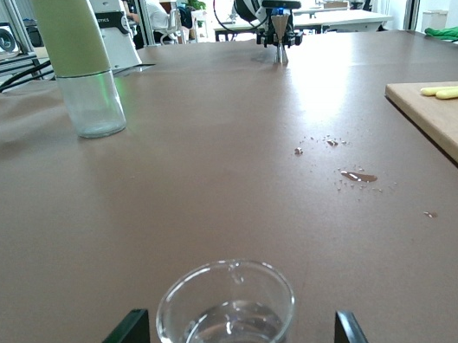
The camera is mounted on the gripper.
### How far in the gripper's pointing direction does the cup at pixel x=225, y=317 lie beyond the fingertips, in mm? Digits only.
19

### How far should you strafe to line up with the cup at pixel x=225, y=317, in mm? Digits only. Positive means right.
-12

